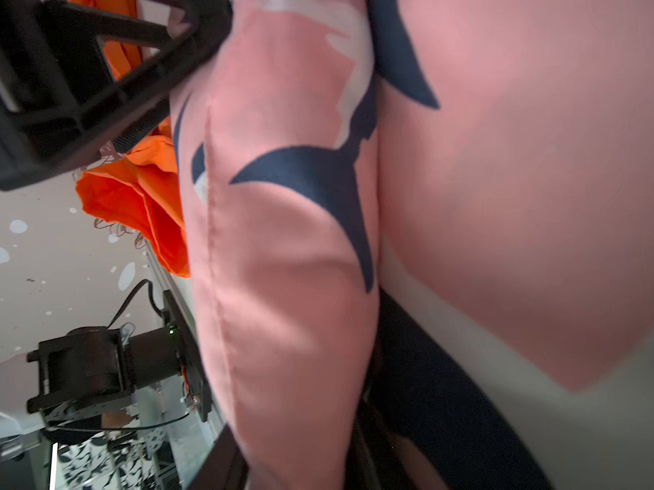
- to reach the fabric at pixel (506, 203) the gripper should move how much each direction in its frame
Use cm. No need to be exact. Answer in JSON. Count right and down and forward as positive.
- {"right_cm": 4, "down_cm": -7, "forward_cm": -1}
